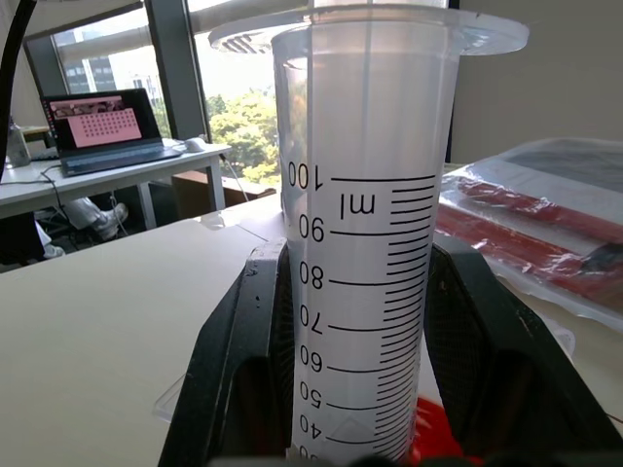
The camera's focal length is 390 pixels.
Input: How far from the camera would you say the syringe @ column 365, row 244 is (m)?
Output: approx. 0.072 m
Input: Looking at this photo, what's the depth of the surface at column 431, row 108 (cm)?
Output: approx. 6.9 cm
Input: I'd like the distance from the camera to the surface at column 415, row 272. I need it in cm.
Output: approx. 7.7 cm
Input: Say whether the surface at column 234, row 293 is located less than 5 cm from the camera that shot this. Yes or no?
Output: no
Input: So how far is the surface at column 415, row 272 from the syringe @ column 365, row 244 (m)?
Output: approx. 0.013 m
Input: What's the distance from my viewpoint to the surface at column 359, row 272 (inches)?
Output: approx. 2.9 in
